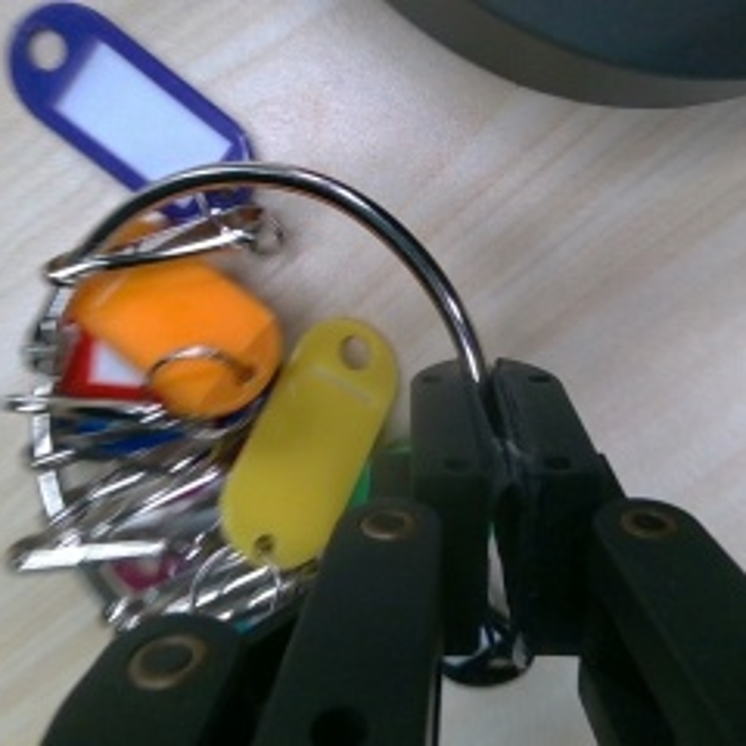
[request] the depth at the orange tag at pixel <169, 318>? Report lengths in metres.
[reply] 0.111
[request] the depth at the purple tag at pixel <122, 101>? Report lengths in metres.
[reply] 0.119
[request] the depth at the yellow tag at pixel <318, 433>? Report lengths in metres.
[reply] 0.119
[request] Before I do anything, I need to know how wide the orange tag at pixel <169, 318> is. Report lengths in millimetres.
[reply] 22
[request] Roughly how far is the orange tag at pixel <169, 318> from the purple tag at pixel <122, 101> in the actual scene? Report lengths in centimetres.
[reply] 4.2
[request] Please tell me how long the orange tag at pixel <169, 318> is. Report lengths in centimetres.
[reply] 3.1
